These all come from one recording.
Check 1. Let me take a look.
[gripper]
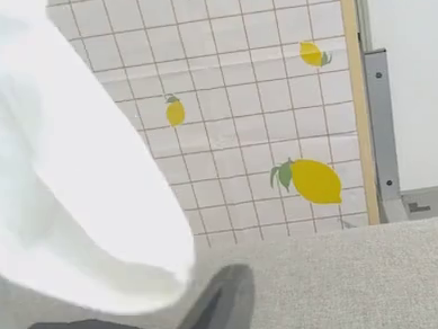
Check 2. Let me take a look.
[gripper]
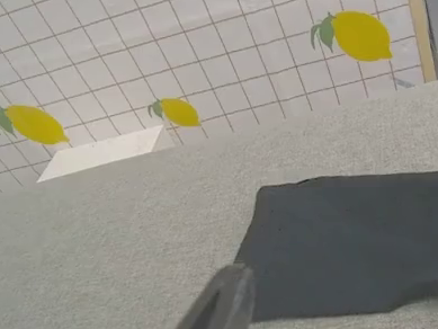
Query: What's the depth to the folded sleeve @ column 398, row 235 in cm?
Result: About 24.6 centimetres
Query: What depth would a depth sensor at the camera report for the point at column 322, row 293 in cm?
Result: About 23.8 centimetres
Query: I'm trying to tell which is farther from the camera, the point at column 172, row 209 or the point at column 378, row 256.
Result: The point at column 172, row 209
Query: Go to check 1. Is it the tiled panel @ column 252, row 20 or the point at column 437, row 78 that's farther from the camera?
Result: The point at column 437, row 78
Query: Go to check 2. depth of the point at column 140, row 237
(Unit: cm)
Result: About 33.8 centimetres
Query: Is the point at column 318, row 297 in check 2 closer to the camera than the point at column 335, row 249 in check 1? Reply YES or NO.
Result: YES
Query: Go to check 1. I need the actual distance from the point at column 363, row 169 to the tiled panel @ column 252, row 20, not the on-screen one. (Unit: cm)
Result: About 27.6 centimetres
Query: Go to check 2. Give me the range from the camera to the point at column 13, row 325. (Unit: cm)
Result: About 31.8 centimetres
